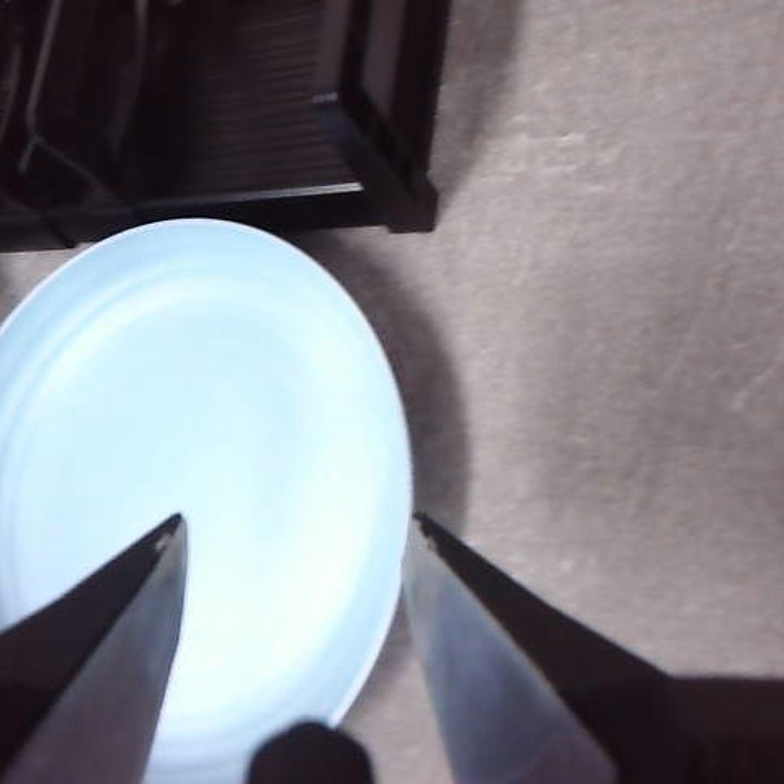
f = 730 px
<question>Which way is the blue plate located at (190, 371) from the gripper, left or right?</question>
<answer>Easy: left.</answer>
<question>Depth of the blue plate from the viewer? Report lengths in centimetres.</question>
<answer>Roughly 28.7 centimeters.</answer>
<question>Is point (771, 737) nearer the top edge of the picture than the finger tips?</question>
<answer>No.</answer>
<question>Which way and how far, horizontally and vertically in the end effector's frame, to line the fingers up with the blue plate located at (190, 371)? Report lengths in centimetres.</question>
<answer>It's 4.2 centimeters left and 2.5 centimeters down in the gripper's frame.</answer>
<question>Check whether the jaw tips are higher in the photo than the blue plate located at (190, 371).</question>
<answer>No.</answer>
